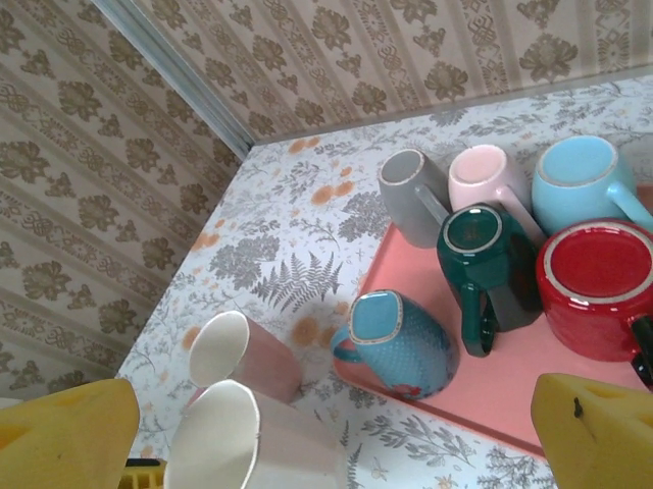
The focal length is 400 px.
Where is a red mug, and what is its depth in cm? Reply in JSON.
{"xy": [595, 265], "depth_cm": 28.5}
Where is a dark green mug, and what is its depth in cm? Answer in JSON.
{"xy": [486, 252], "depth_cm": 30.7}
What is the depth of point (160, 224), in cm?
80.1
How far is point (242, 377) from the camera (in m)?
0.382
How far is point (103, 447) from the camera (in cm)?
8.1
